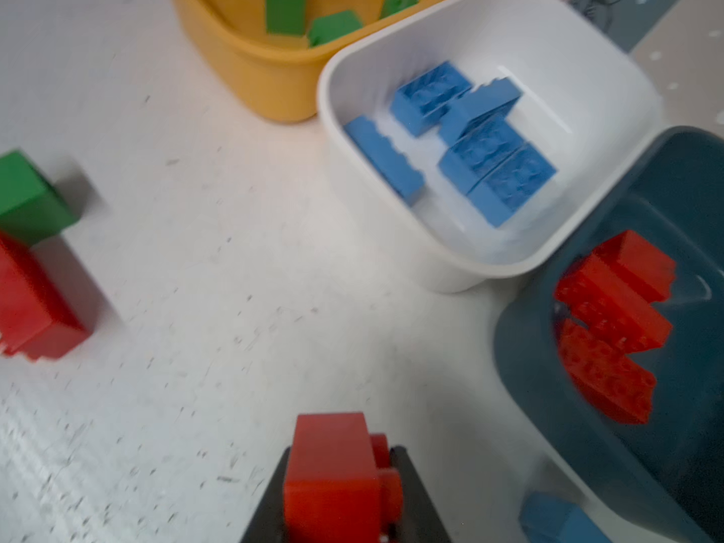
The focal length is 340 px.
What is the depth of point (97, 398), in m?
0.177
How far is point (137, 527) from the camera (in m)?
0.161
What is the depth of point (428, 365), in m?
0.214
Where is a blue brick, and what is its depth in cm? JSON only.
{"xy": [418, 107], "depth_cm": 26.1}
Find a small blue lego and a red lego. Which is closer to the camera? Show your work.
Small blue lego: at (492, 100), depth ≈ 26.2 cm
Red lego: at (15, 293), depth ≈ 15.9 cm
Comparison: 15.9 < 26.2
Closer to the camera: red lego
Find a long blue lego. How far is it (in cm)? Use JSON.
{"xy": [563, 533], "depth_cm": 16.5}
